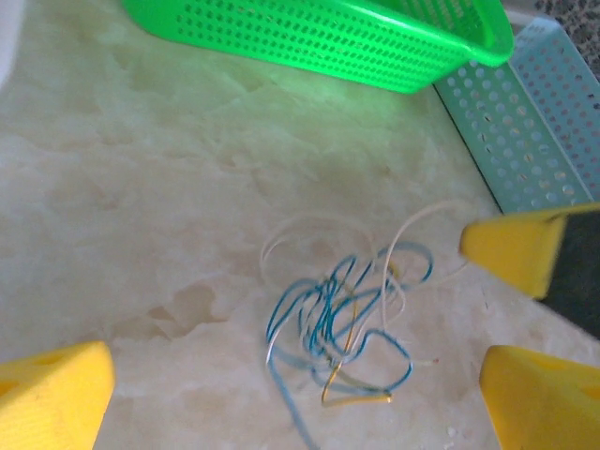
- Quick check: fingertips to the green basket located at (398,46), along the approach axis, how far? Reply in plain English.
- The axial distance from the jaws to the green basket located at (398,46) is 27.2 centimeters.
- how far is the green basket located at (398,46) off the gripper line vertically in the hand cam
Reply in plain English.
- For the arm to point straight at the green basket located at (398,46), its up/down shift in the gripper's own frame is 7.4 centimeters up.
- Lateral offset, tool tip to the green basket located at (398,46)? Reply in plain English.
- The horizontal offset in the image from the tool tip to the green basket located at (398,46) is 8.5 centimeters right.
- Check whether the light blue perforated plastic basket located at (526,114) sits less than 70 centimeters away from the jaw tips.
- yes
